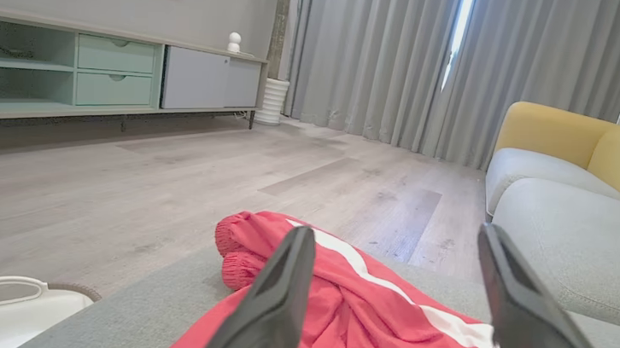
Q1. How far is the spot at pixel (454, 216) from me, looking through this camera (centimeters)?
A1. ~203 cm

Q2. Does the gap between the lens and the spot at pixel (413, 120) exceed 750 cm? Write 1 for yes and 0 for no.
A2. 0

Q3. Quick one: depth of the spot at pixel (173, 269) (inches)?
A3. ~17 in

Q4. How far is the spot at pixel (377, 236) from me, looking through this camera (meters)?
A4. ~1.57 m

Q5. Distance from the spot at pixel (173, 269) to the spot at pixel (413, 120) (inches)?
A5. ~137 in

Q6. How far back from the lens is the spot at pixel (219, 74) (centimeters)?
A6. ~262 cm

